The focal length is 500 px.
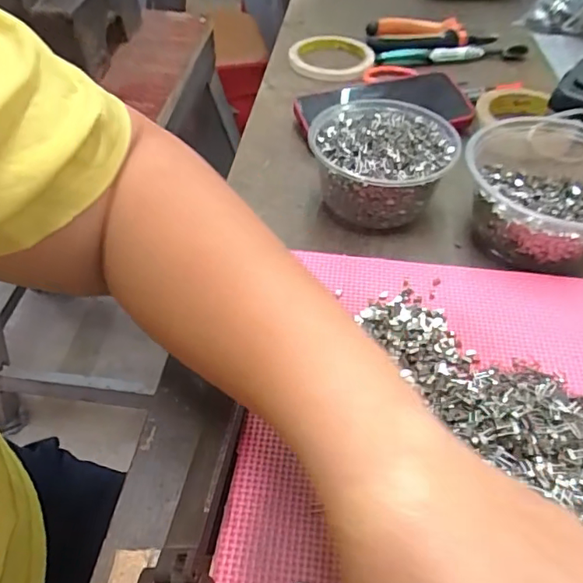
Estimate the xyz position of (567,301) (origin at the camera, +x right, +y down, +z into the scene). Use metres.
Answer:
(0.193, 0.010, 0.351)

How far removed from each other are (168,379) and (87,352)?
1018 millimetres

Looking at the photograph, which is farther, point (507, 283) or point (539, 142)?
point (539, 142)

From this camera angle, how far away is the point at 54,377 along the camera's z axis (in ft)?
3.18

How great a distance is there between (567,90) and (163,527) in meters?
0.54

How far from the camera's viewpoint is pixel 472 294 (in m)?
0.35

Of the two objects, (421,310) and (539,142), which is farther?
(539,142)

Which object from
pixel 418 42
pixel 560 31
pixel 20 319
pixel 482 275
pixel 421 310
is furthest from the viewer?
pixel 20 319

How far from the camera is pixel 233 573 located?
223 millimetres

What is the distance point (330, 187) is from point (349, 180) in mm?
31

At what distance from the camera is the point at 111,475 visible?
44.8cm

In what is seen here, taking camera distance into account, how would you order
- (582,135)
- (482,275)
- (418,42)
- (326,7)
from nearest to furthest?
(482,275) → (582,135) → (418,42) → (326,7)

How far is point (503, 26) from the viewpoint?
72.7 cm

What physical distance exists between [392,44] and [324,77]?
8.8 cm

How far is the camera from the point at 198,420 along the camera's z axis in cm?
30.0

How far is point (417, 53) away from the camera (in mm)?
627

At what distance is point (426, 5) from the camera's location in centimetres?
79.0

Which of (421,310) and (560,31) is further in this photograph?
(560,31)

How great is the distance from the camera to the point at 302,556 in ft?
0.75

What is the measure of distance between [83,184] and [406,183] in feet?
0.73

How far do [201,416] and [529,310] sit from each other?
0.759 feet

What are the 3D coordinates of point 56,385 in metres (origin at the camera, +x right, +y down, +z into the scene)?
(-0.451, 0.188, 0.962)

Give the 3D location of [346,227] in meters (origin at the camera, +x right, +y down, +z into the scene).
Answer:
(0.046, -0.048, 0.425)
